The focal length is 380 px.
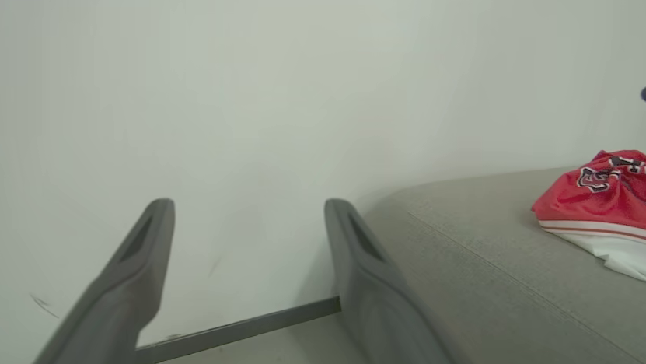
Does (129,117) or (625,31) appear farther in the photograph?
(625,31)

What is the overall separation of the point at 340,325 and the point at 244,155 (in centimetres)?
46.6

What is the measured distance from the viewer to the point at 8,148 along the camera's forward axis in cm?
37.6

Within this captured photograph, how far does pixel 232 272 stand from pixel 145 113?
324mm

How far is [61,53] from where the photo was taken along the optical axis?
368mm

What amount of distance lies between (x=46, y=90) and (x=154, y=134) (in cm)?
13.5

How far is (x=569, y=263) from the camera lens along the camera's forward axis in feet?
1.696

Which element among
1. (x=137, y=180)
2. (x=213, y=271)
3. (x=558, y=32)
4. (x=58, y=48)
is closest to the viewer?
(x=58, y=48)

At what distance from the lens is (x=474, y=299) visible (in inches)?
20.96

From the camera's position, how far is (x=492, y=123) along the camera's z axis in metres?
0.849

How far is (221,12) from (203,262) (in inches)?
15.16

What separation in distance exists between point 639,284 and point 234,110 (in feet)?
1.738

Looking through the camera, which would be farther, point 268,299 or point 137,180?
point 268,299

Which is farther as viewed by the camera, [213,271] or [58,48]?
[213,271]

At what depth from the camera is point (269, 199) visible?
0.625 meters

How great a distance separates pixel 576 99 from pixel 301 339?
2.772ft

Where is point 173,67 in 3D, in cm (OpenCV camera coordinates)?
(-18.4, -14.2, 44.4)

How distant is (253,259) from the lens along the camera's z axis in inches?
26.27

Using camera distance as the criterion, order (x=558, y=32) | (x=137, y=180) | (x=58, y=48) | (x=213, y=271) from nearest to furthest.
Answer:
(x=58, y=48) → (x=137, y=180) → (x=213, y=271) → (x=558, y=32)

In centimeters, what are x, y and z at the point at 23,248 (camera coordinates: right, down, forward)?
(-38.1, 8.8, 43.4)

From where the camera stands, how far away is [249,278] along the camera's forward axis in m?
0.683

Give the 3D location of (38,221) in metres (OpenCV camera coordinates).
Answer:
(-0.356, 0.052, 0.430)

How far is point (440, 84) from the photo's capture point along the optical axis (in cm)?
71.3
